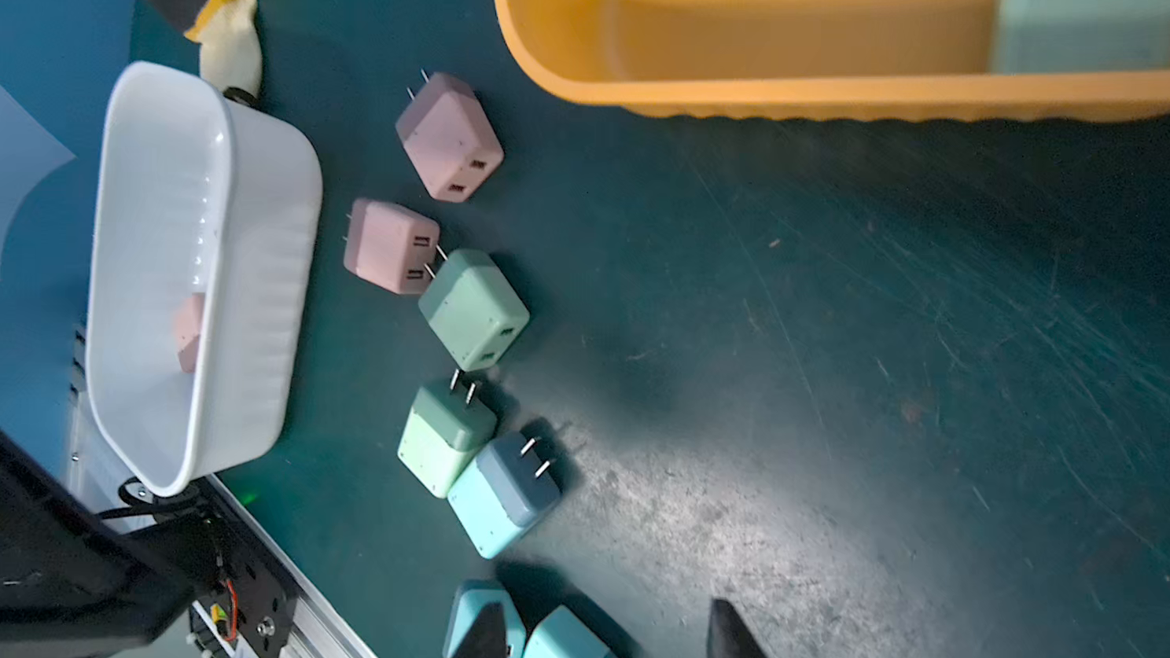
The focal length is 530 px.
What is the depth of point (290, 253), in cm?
33.8
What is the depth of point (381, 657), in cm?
34.5
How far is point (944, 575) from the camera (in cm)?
19.1
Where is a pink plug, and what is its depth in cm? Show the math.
Pixel: (445, 129)
Edge pixels: (410, 158), (486, 116)
Size in pixels = sqrt((486 - 410)^2 + (158 - 116)^2) = 87 px
Physical size: about 4.5 cm
Depth = focal length * physical size / size in pixels = 530 * 4.5 / 87 = 27.4 cm
